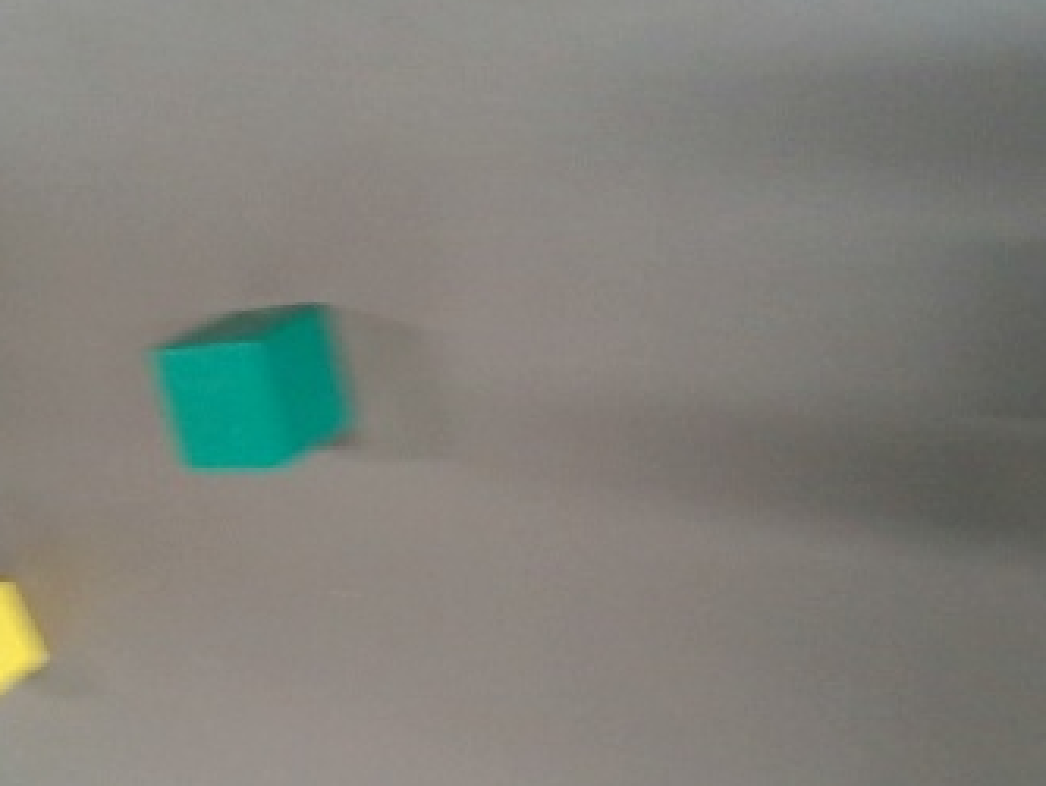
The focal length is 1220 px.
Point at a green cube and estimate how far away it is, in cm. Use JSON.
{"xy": [256, 391], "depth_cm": 43.4}
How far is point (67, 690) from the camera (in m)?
0.65
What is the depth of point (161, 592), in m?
0.58
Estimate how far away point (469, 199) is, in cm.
41.4
